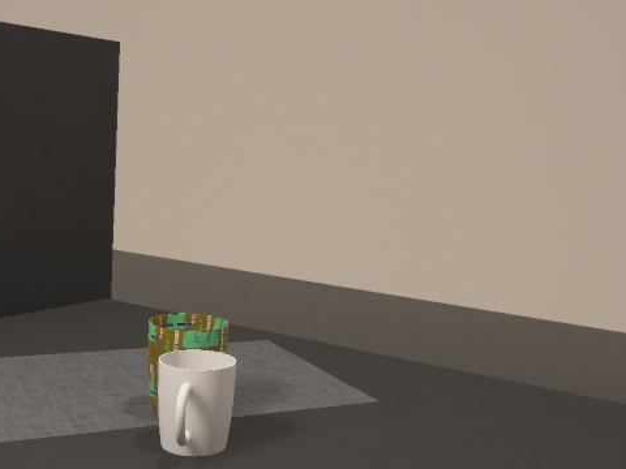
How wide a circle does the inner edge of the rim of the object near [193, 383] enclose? 76 millimeters
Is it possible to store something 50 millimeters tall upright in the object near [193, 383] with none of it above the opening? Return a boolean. true
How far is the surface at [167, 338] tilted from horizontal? 90 degrees
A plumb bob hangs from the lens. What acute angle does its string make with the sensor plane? 7 degrees
